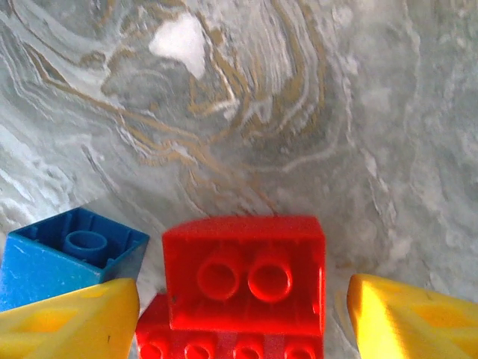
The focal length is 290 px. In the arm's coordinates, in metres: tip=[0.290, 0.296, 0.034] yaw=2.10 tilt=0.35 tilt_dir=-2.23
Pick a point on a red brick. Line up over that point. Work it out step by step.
Red brick: pixel (246, 300)
Going straight down, the gripper lands at: (243, 290)
Offset right in the image ~ 0.002 m
Offset up in the image ~ 0.000 m
Image right, in the arm's axes = (cos(yaw), sin(yaw)) = (cos(2.10), sin(2.10)) = (-0.505, 0.863)
Image up, in the arm's axes = (-sin(yaw), cos(yaw)) = (-0.863, -0.505)
Move = offset right * image right + offset up * image up = 0.002 * (-0.505, 0.863) + 0.000 * (-0.863, -0.505) = (-0.001, 0.002) m
Goal = tip + move = (0.290, 0.296) + (-0.001, 0.002) = (0.289, 0.298) m
Length of the move = sqrt((-0.001)**2 + 0.002**2) = 0.002 m
Lined up before moving (within 0.02 m)? 0.002 < 0.02, so yes
